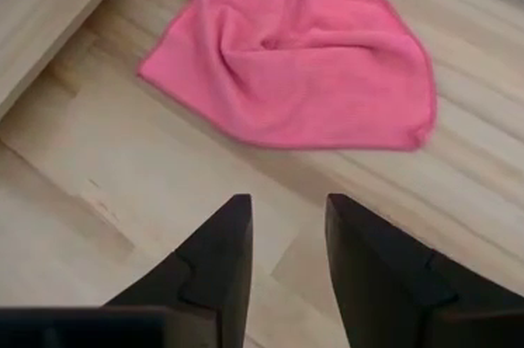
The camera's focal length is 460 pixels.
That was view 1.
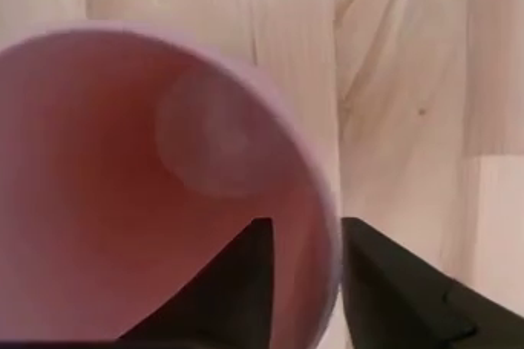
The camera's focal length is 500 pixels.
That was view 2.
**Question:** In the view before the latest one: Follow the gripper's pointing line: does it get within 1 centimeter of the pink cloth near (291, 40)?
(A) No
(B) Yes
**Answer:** (A)

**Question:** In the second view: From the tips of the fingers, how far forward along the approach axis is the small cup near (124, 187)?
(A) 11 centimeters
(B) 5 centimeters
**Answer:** (B)

